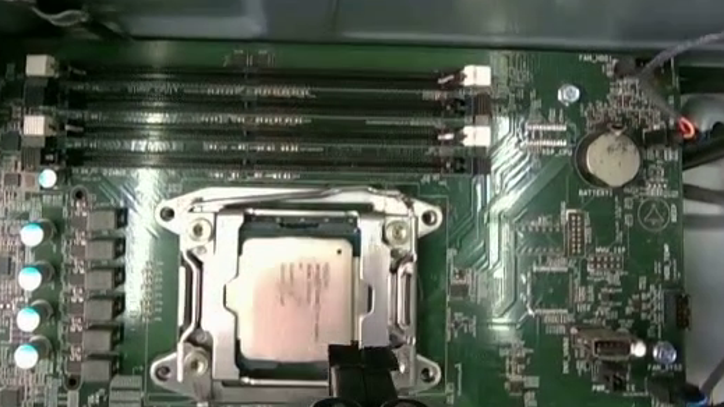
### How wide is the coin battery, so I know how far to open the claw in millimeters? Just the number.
23

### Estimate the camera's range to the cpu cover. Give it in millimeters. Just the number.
193

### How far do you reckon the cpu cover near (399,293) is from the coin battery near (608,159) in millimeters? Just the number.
90

